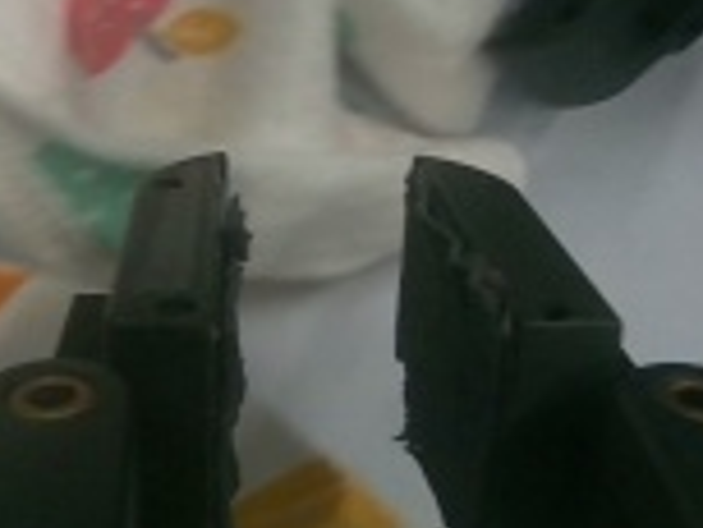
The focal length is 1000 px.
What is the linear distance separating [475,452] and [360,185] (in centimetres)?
5.1

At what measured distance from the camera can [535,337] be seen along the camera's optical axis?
0.243 feet

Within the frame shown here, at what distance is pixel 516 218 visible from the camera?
9.1cm

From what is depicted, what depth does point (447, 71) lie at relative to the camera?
0.14 meters

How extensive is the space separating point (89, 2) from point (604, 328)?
0.299 ft

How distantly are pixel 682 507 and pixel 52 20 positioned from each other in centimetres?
9.8

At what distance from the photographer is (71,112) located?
11.7 centimetres

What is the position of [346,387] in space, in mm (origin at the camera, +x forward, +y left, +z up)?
(138, 1, -17)

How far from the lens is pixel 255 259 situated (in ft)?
0.41

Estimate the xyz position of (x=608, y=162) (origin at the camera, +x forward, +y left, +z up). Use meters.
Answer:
(0.167, -0.041, 0.017)

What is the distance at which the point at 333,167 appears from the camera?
0.393 feet

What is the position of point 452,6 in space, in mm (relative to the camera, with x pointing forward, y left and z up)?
(137, -13, 35)

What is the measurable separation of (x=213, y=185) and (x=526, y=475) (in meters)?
0.04

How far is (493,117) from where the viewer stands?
0.539ft

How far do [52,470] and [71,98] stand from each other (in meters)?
0.07

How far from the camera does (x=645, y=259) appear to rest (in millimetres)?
161

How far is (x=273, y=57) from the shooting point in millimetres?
120

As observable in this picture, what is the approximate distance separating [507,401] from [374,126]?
2.44 inches
